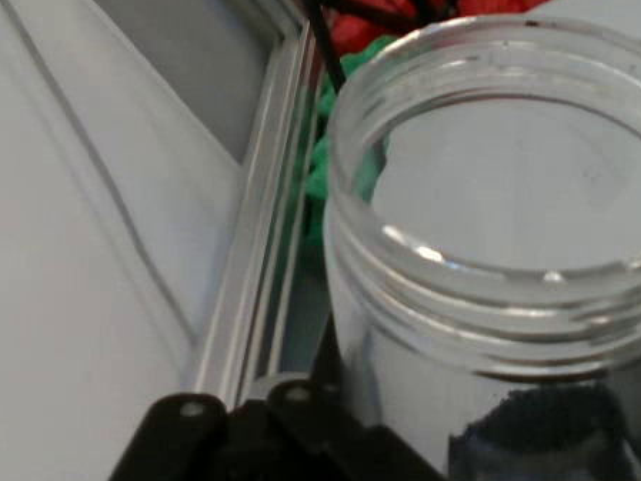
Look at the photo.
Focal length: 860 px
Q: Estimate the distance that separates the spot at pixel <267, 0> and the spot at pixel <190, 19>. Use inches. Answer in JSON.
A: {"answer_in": 6.6}
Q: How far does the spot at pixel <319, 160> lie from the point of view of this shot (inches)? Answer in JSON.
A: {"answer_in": 39.1}
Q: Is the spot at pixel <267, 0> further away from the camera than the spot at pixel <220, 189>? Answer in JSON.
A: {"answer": true}
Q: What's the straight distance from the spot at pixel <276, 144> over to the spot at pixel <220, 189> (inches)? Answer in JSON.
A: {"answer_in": 3.3}
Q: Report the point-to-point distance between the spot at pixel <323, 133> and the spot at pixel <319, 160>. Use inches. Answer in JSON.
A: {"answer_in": 4.1}
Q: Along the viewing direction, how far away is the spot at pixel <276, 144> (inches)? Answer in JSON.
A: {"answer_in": 39.0}
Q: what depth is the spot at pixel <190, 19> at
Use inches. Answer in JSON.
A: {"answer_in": 41.5}
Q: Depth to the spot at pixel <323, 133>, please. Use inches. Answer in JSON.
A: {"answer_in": 42.8}
